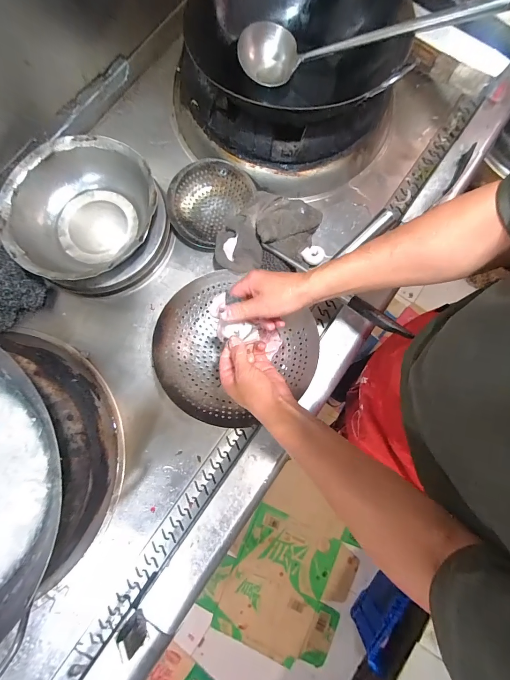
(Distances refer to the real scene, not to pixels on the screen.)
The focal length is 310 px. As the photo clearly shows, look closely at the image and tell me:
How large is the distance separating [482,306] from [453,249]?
3.78 inches

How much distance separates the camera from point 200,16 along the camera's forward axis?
0.577 meters

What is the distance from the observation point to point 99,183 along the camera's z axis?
2.121 ft

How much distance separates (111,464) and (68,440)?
0.334 feet

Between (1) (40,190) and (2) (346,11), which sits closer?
(1) (40,190)

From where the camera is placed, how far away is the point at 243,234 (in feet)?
2.026

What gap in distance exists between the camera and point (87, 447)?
54.8 centimetres

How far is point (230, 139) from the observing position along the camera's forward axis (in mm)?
636

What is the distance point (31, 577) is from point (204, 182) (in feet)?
2.470

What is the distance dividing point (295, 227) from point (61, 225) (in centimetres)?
49.3

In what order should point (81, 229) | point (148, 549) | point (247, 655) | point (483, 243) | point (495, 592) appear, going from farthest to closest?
1. point (247, 655)
2. point (81, 229)
3. point (148, 549)
4. point (483, 243)
5. point (495, 592)

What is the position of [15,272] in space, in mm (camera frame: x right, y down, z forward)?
(-477, -134, 611)

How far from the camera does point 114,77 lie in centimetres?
67.5

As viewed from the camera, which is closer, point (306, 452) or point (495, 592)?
point (495, 592)

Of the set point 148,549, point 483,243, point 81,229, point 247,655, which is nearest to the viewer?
point 483,243

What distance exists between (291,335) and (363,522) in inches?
14.14

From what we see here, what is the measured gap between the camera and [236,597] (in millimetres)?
1184

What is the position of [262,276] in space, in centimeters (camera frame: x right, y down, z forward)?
(1.1, -9.0, 43.5)

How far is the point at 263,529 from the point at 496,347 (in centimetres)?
126.9

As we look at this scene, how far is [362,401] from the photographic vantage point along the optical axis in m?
0.592

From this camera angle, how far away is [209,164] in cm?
67.2

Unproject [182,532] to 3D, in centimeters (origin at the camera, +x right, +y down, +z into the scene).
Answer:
(-13.8, 36.4, 58.1)
